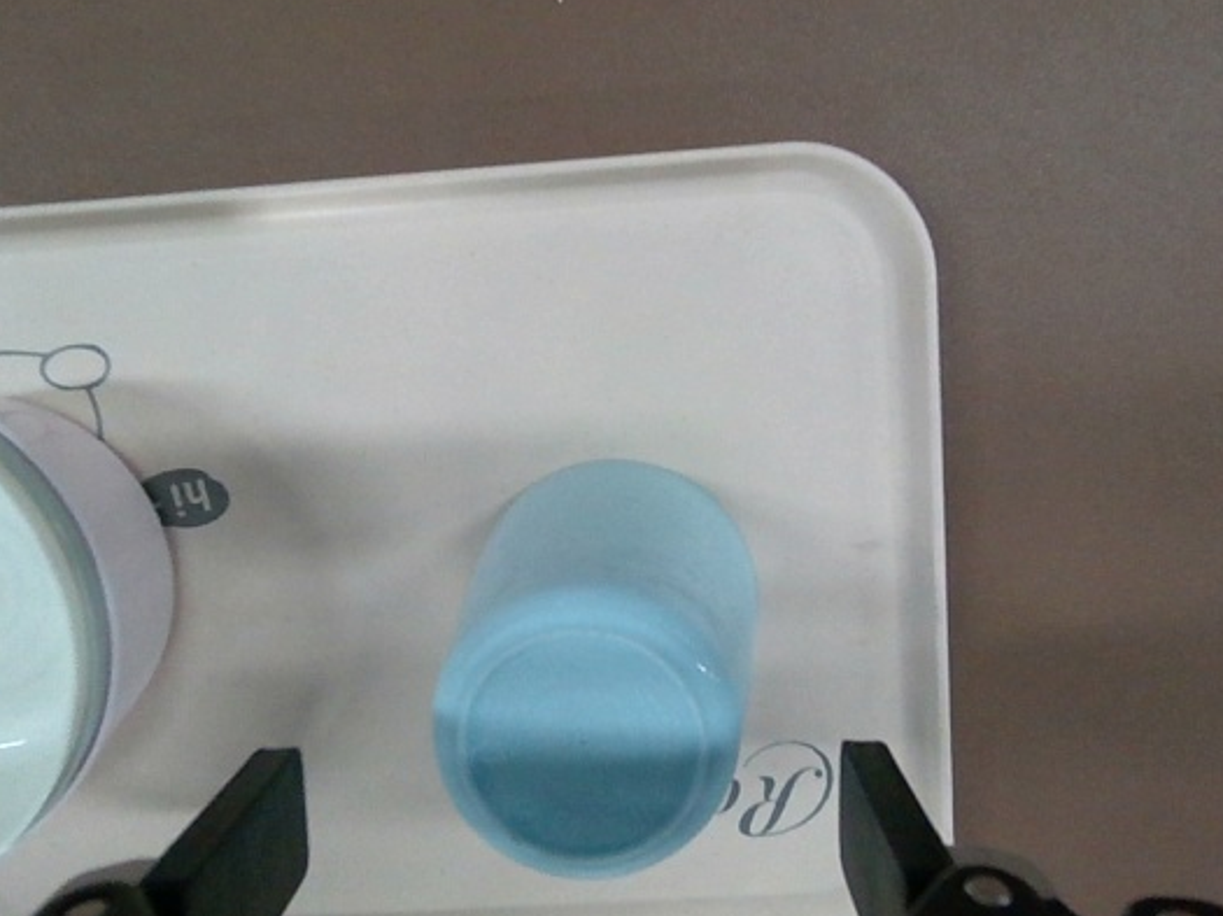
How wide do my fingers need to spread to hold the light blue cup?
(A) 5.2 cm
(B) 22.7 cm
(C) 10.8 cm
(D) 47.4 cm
(A) 5.2 cm
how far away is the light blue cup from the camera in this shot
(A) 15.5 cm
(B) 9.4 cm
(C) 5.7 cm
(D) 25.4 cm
(A) 15.5 cm
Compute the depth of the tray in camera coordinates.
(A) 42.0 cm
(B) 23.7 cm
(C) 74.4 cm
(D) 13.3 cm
(B) 23.7 cm
